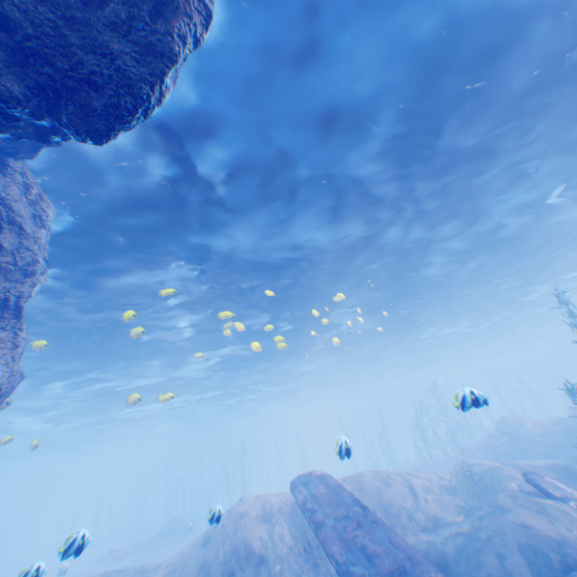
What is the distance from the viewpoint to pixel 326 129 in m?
8.80

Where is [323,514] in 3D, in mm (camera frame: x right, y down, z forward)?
(1082, 7039, 8992)

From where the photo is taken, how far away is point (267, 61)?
6992mm

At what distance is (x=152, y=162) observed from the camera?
336 inches

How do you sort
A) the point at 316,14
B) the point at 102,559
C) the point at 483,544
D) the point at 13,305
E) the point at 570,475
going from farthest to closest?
the point at 102,559, the point at 570,475, the point at 483,544, the point at 13,305, the point at 316,14

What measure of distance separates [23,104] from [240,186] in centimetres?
628

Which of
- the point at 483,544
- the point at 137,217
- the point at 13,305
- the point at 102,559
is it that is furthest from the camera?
the point at 102,559

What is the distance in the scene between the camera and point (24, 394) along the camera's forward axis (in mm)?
21828

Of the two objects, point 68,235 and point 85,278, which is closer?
point 68,235

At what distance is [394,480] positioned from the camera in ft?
40.3

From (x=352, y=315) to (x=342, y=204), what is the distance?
39.9 feet

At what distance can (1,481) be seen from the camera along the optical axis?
59938 millimetres

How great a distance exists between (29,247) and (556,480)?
1688 centimetres

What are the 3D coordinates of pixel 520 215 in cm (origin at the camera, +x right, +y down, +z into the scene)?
(1220, -386, 1516)

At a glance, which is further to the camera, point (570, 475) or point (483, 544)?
point (570, 475)

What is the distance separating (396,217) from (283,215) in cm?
537

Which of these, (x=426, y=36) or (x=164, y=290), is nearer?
(x=426, y=36)

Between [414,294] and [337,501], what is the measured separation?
1546 centimetres

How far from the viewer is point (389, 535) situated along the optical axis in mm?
8445

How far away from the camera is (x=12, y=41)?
12.3 ft

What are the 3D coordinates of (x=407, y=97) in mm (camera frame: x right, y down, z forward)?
(3487, -5608, 8484)

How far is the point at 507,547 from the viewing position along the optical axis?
728 centimetres

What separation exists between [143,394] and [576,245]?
123 feet
